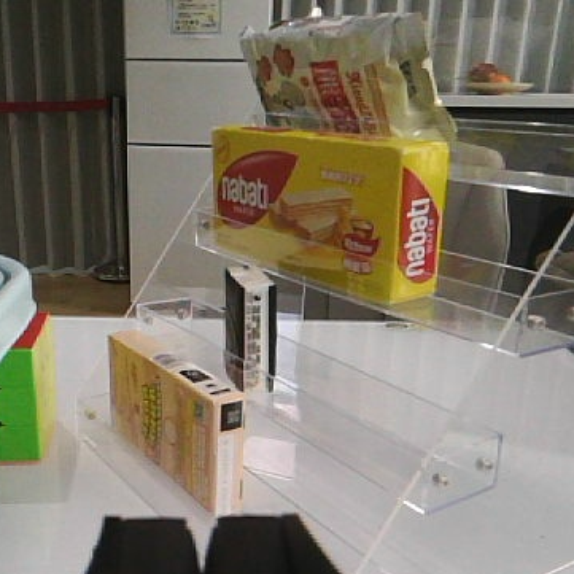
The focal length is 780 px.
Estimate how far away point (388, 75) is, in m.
0.479
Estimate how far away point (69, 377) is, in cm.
74.0
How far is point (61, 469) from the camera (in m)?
0.576
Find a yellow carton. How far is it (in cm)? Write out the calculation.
Location: (336, 207)
Edges: (320, 280), (332, 134)
Apparent span = √((332 − 320)² + (280 − 134)²) = 146 px
True span ≈ 9.0 cm
Depth = focal length × true span ÷ apparent span = 780 × 9.0 ÷ 146 = 48.1 cm
